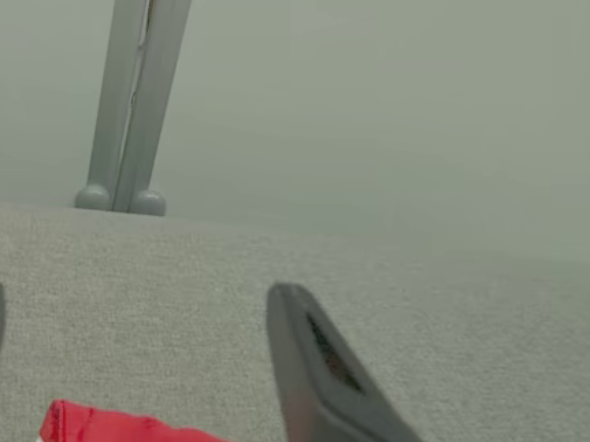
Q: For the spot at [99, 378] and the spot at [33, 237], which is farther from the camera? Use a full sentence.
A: Between the spot at [99, 378] and the spot at [33, 237], the greater distance from the camera belongs to the spot at [33, 237].
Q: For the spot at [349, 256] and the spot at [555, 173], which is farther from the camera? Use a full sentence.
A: Between the spot at [349, 256] and the spot at [555, 173], the greater distance from the camera belongs to the spot at [555, 173].
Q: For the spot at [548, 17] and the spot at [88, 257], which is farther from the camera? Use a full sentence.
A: Between the spot at [548, 17] and the spot at [88, 257], the greater distance from the camera belongs to the spot at [548, 17].
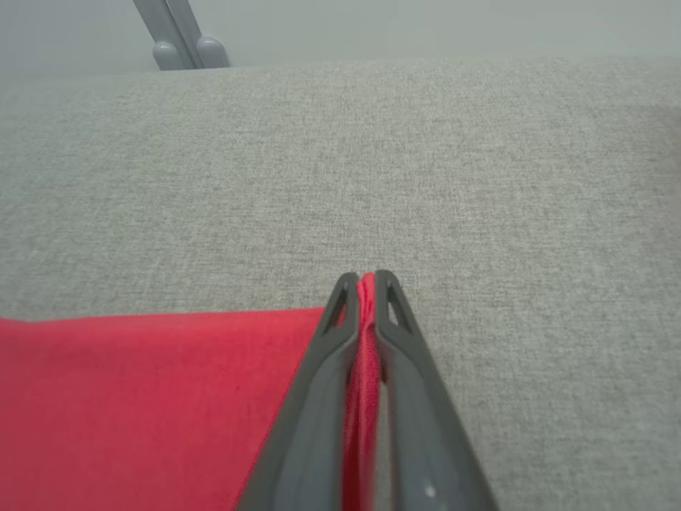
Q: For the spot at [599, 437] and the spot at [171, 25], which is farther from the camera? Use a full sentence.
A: Between the spot at [599, 437] and the spot at [171, 25], the greater distance from the camera belongs to the spot at [171, 25].
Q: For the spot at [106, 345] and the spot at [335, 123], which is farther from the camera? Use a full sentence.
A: Between the spot at [106, 345] and the spot at [335, 123], the greater distance from the camera belongs to the spot at [335, 123].
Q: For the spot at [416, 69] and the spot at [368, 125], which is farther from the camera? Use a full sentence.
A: Between the spot at [416, 69] and the spot at [368, 125], the greater distance from the camera belongs to the spot at [416, 69].
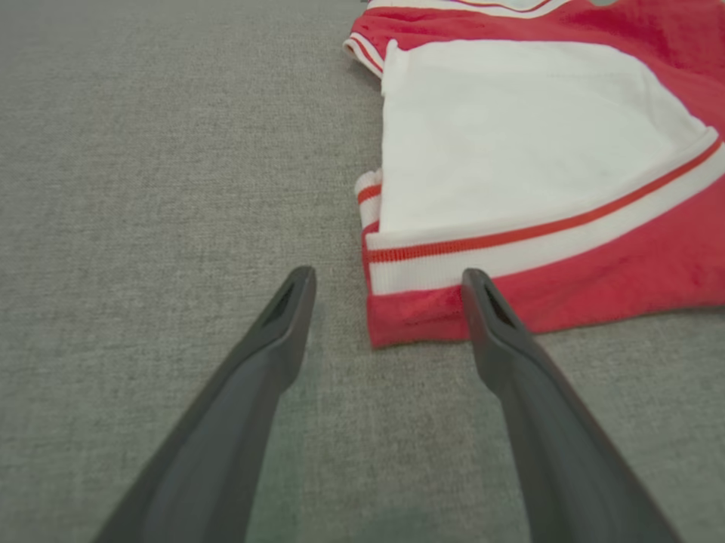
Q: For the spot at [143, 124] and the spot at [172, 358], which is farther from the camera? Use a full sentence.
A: Between the spot at [143, 124] and the spot at [172, 358], the greater distance from the camera belongs to the spot at [143, 124].
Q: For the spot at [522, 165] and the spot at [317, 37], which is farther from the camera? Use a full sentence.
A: Between the spot at [522, 165] and the spot at [317, 37], the greater distance from the camera belongs to the spot at [317, 37].
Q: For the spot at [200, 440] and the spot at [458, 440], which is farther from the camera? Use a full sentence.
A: Between the spot at [200, 440] and the spot at [458, 440], the greater distance from the camera belongs to the spot at [458, 440].
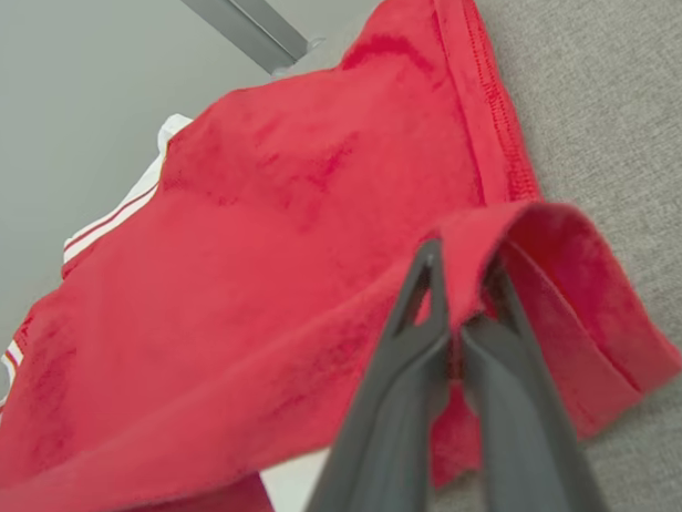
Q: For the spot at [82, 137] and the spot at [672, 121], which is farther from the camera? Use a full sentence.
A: Between the spot at [82, 137] and the spot at [672, 121], the greater distance from the camera belongs to the spot at [82, 137].
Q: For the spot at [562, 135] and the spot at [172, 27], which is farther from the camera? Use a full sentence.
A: Between the spot at [562, 135] and the spot at [172, 27], the greater distance from the camera belongs to the spot at [172, 27].
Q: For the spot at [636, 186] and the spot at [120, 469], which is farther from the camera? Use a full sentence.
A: Between the spot at [636, 186] and the spot at [120, 469], the greater distance from the camera belongs to the spot at [120, 469].
